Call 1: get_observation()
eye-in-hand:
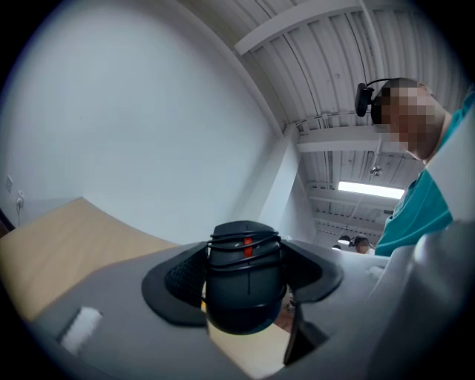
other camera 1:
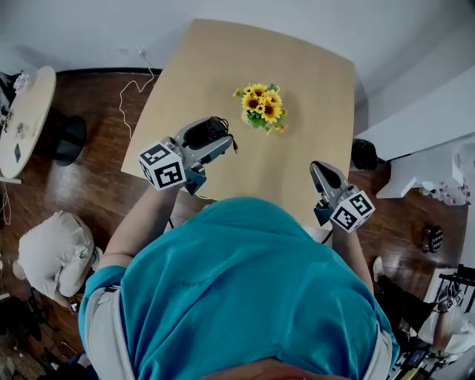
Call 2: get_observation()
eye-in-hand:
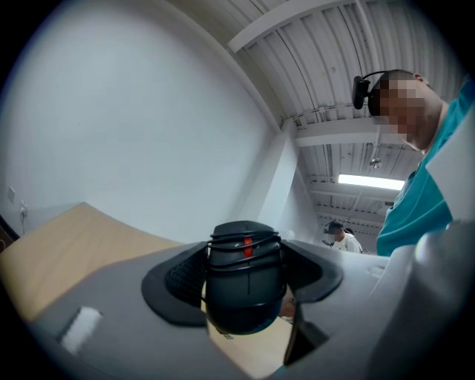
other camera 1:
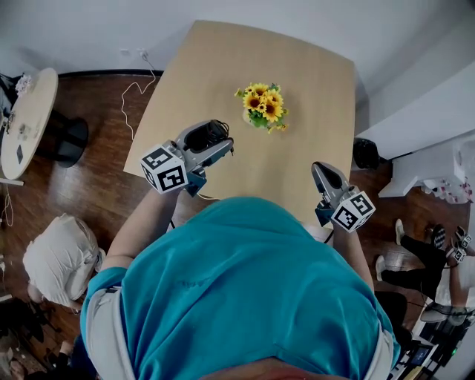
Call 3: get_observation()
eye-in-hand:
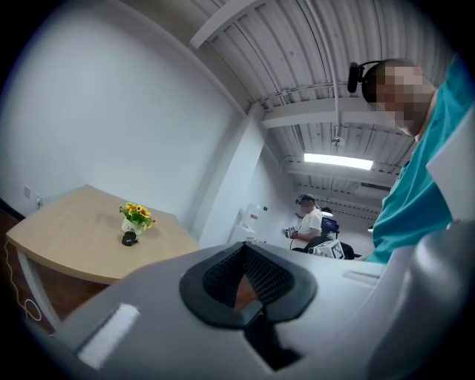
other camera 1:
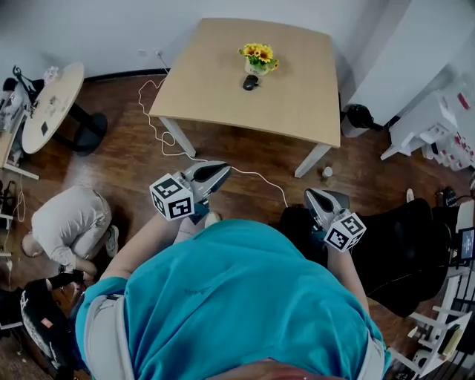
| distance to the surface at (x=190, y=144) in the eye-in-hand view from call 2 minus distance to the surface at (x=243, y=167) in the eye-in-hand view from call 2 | -41.6 cm |
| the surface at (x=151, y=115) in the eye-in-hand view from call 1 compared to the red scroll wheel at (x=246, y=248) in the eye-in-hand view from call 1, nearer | the red scroll wheel at (x=246, y=248) in the eye-in-hand view from call 1 |
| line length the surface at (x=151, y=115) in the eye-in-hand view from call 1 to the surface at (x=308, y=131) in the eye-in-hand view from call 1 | 212.7 cm |
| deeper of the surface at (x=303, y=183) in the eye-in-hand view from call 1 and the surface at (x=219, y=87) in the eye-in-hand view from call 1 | the surface at (x=303, y=183) in the eye-in-hand view from call 1 |
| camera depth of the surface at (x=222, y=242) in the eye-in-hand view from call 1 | 9.4 cm |
